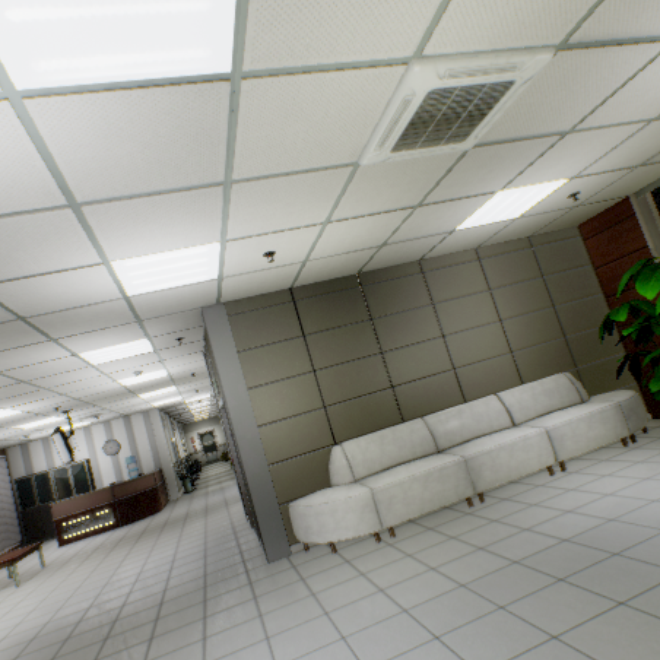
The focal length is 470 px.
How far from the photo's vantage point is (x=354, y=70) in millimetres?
2589

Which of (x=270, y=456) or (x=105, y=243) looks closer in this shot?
(x=105, y=243)

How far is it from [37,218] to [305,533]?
4.22 meters

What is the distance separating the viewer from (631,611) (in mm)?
2668

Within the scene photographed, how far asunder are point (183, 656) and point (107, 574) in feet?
15.3

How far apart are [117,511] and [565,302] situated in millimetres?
12296

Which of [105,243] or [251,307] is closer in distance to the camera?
[105,243]

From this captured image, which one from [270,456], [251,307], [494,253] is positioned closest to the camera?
[270,456]

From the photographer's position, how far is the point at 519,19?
2607 mm

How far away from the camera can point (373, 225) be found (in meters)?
5.00

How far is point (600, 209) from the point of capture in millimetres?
7297

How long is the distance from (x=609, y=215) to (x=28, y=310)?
7.90 m

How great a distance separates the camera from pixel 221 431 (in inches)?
1350

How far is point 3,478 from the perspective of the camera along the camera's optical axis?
1431cm

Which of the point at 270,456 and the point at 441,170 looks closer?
the point at 441,170

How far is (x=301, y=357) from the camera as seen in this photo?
6.24 meters

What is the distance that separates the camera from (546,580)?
10.8ft

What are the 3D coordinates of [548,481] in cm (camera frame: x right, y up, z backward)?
(263, -184, -566)

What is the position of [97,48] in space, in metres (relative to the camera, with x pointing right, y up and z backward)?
(-0.97, 1.17, -1.97)

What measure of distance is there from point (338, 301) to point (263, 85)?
419 cm

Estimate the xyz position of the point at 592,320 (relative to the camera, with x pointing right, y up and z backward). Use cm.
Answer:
(416, 14, -757)

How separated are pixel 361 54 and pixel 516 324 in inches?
220

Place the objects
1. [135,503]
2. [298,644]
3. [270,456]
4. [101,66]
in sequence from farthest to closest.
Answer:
1. [135,503]
2. [270,456]
3. [298,644]
4. [101,66]
